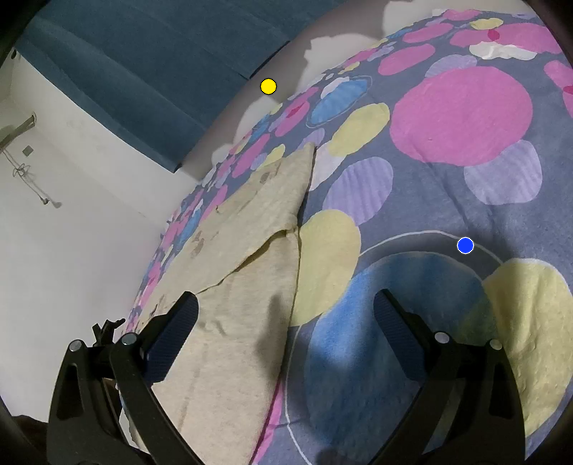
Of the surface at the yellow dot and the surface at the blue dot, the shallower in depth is the surface at the blue dot.
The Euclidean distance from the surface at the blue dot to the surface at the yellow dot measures 838 mm.
